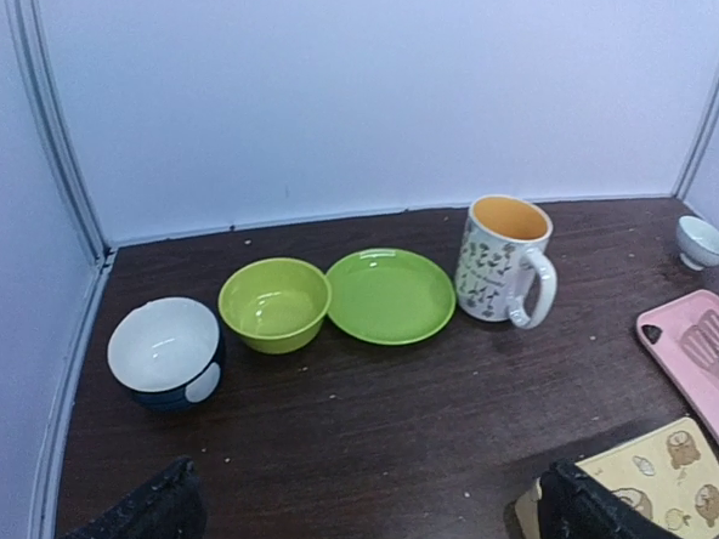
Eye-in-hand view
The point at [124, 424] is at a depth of 13.1 in.
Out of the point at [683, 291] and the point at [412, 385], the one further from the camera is the point at [683, 291].
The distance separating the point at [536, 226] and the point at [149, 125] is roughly 19.5 in.
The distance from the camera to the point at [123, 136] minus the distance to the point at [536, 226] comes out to 2.7 in.
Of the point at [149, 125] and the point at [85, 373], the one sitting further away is the point at [149, 125].
